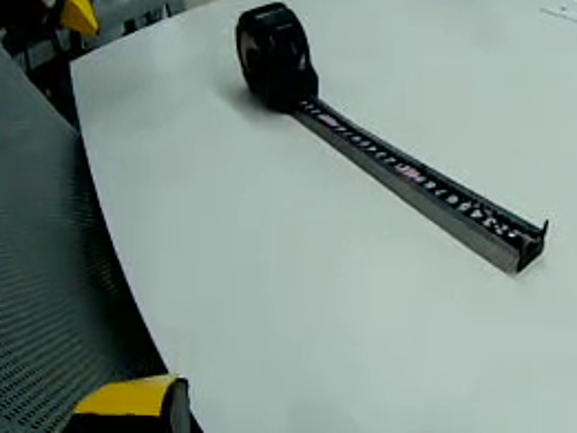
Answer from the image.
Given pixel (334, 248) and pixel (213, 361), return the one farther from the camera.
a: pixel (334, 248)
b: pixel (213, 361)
a
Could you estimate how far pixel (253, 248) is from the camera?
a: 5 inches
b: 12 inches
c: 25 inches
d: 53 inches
b
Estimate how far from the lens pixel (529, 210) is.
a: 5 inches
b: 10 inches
b
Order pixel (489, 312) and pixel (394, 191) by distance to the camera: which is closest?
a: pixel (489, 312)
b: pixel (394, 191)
a
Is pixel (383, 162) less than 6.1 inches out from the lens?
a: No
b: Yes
a
